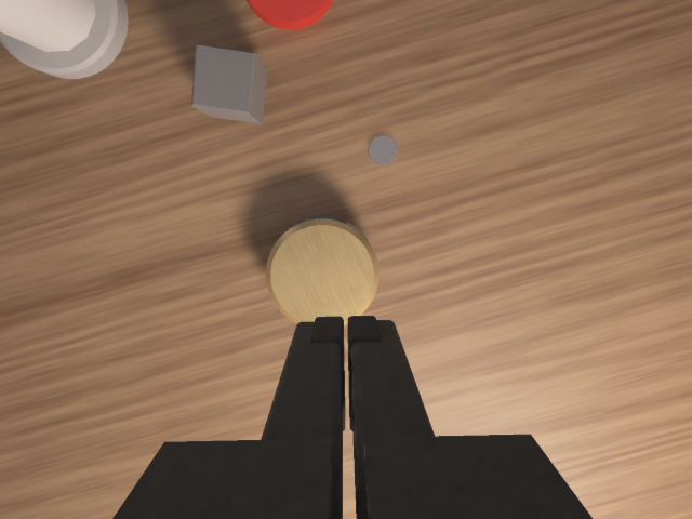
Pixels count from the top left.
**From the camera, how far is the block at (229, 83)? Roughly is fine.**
About 0.30 m.

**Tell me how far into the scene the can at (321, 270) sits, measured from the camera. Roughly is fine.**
About 0.35 m.

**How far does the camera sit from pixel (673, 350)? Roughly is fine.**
About 0.40 m.

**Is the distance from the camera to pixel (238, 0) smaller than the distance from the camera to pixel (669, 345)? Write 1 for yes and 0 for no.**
1

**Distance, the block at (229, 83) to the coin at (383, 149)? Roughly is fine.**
About 0.13 m.

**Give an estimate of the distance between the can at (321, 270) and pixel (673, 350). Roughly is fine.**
About 0.31 m.

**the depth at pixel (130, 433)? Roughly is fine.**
About 0.40 m.

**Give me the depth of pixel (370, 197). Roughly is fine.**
About 0.37 m.

